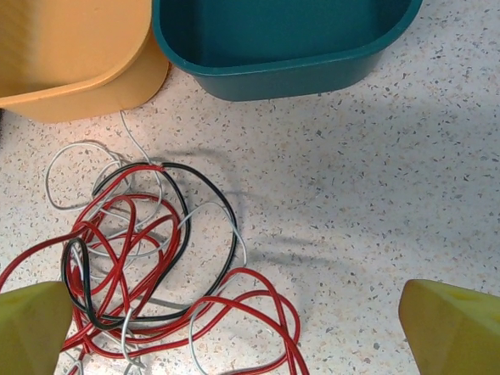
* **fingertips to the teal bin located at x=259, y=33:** 9.2 inches
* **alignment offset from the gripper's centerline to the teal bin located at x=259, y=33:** right 0.9 inches, up 2.2 inches
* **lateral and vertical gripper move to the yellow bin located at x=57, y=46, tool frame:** left 6.5 inches, up 1.7 inches
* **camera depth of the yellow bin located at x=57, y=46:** 12.2 inches
